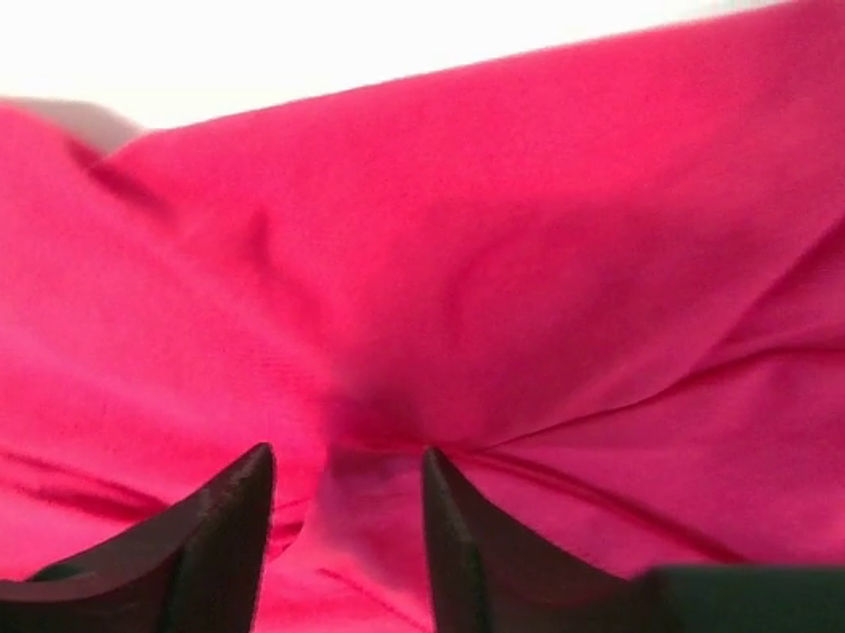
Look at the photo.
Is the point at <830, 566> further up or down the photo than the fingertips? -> down
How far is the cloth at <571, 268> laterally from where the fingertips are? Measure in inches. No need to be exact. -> right 2 in
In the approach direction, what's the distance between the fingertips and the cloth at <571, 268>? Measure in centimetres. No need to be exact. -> about 3 cm
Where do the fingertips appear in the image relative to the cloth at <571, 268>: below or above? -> below
